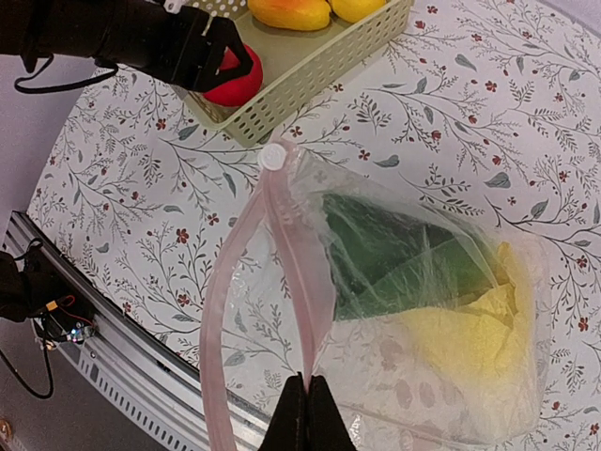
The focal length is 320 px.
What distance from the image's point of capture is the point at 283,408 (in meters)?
0.072

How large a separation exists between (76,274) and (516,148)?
0.617 m

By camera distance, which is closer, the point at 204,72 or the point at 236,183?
the point at 204,72

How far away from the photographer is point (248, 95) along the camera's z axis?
0.328 m

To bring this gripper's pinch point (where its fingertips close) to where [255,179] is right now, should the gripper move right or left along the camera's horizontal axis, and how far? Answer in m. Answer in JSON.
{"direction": "left", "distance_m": 0.054}

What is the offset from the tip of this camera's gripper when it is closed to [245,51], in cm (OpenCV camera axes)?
(-5.5, -21.6, 17.7)

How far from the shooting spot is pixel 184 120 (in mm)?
394

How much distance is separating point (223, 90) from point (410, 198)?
0.229 m

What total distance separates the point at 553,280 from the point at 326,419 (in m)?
0.356

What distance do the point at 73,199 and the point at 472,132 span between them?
57.0 cm

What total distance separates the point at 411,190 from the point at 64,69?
61.7cm

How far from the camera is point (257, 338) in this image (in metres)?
0.326

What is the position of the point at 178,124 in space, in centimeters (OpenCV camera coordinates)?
(-16.5, -13.3, 39.5)

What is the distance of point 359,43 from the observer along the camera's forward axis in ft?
1.061

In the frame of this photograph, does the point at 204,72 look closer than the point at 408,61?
Yes

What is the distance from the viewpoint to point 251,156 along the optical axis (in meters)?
0.368

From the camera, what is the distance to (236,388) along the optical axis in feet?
1.066

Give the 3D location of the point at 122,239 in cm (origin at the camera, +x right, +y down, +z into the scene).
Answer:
(-24.2, 2.0, 38.6)

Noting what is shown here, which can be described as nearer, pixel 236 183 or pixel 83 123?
pixel 236 183

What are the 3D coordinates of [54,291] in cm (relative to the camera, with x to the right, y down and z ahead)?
(-36.4, 10.0, 36.7)

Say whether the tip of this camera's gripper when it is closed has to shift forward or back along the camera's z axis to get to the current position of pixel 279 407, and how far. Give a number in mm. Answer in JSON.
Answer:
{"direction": "back", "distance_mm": 20}

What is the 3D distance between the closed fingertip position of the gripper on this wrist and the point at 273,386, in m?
0.259

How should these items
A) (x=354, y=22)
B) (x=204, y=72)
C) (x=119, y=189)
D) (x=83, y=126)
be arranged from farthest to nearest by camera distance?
(x=83, y=126), (x=119, y=189), (x=354, y=22), (x=204, y=72)

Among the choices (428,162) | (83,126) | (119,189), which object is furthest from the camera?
(83,126)

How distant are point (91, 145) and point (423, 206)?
1.599 feet

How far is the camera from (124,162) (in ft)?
1.327

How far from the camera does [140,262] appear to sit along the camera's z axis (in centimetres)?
37.6
